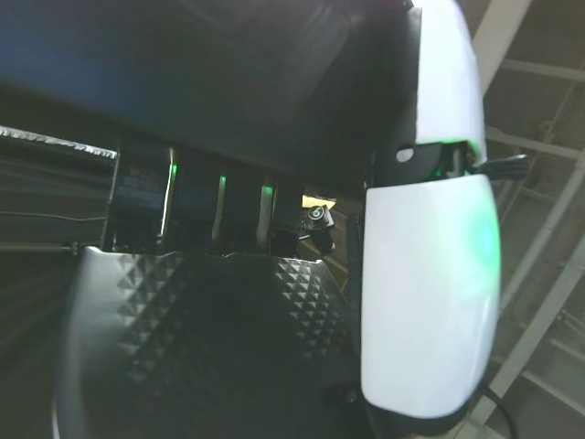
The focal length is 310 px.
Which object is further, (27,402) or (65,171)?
(65,171)

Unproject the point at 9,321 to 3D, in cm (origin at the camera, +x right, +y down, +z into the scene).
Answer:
(-41.3, 11.3, 41.4)

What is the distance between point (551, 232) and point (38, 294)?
2203 mm

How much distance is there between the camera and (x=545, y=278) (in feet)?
6.644

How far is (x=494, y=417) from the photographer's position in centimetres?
235.8

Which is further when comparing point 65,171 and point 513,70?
point 513,70

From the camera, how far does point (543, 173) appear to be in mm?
1910

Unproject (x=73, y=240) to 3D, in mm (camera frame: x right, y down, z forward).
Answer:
(-414, -1, 543)

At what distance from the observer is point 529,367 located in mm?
2148

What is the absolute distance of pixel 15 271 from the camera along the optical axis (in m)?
0.455

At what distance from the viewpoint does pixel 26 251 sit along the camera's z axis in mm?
479

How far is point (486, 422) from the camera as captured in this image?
239.5 cm

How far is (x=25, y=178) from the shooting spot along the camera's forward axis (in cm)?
56.9

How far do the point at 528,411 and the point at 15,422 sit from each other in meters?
2.935

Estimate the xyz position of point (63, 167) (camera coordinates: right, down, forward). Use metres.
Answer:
(-0.525, -0.162, 0.656)

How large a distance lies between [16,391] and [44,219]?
0.304m

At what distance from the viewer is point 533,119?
183.6 centimetres

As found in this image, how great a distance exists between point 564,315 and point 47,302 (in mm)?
2662

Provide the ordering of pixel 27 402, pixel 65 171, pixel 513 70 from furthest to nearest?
1. pixel 513 70
2. pixel 65 171
3. pixel 27 402

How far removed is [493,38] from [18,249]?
2.149 metres

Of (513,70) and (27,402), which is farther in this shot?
(513,70)

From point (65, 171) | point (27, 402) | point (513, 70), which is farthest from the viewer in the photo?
point (513, 70)

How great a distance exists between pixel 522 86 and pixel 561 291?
4.292 ft
